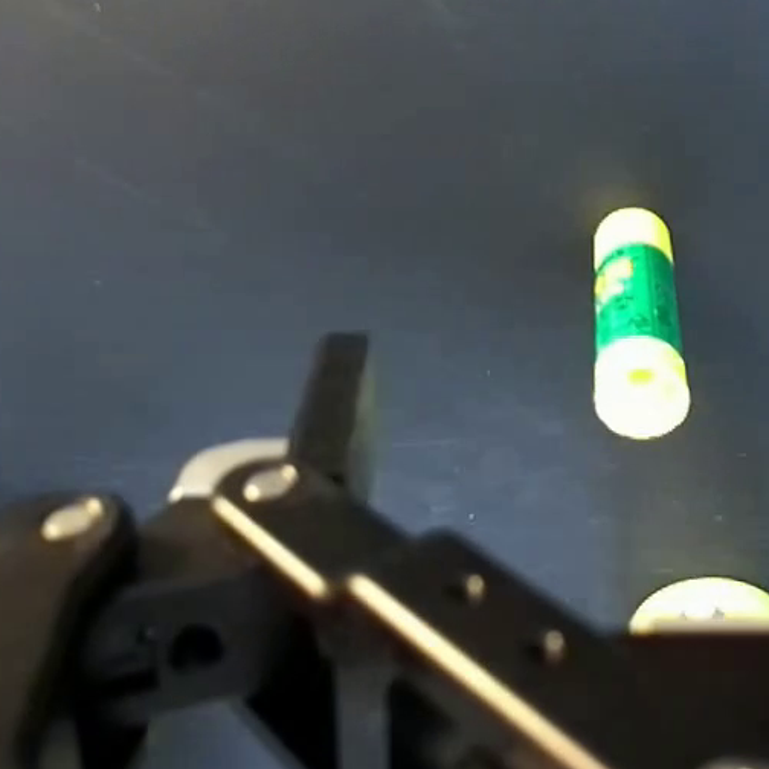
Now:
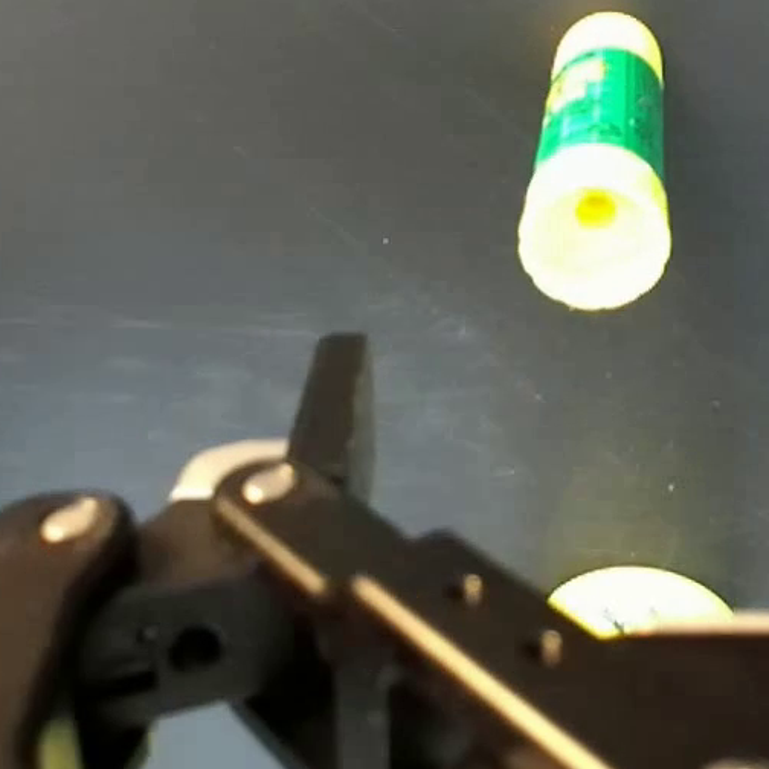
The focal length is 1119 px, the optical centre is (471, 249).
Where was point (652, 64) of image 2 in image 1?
[664, 250]
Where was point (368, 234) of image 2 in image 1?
[475, 368]
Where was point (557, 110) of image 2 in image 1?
[604, 302]
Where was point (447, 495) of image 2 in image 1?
[553, 540]
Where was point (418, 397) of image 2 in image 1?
[524, 476]
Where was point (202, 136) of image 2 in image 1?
[350, 317]
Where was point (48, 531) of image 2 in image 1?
on the gripper
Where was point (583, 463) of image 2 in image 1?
[651, 509]
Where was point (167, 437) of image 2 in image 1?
hidden
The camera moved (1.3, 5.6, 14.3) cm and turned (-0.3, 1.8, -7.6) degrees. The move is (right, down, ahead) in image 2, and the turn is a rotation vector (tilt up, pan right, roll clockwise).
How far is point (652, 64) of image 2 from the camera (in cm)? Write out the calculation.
Same point in image 1: (664, 250)
Lens distortion: small
Without the rotation = (664, 250) rotated by (0.3, -1.8, 7.6) degrees = (627, 267)
Shift in y = 267 - 64 = 203 px
Pixels from centre = 267 - 249 = 18 px
Depth = (focal length * move down - pixels from centre * move ahead) / shift = (1119 * 5.6 - 18 * 14.3) / 203 = (6266.4 - 257.4) / 203 = 6009 / 203 = 29.6 cm
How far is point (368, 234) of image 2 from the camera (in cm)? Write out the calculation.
Same point in image 1: (475, 368)
Lens distortion: small
Without the rotation = (475, 368) rotated by (0.3, -1.8, 7.6) degrees = (425, 359)
Shift in y = 359 - 234 = 125 px
Pixels from centre = 359 - 249 = 110 px
Depth = (focal length * move down - pixels from centre * move ahead) / shift = (1119 * 5.6 - 110 * 14.3) / 125 = (6266.4 - 1573) / 125 = 4693.4 / 125 = 37.5 cm
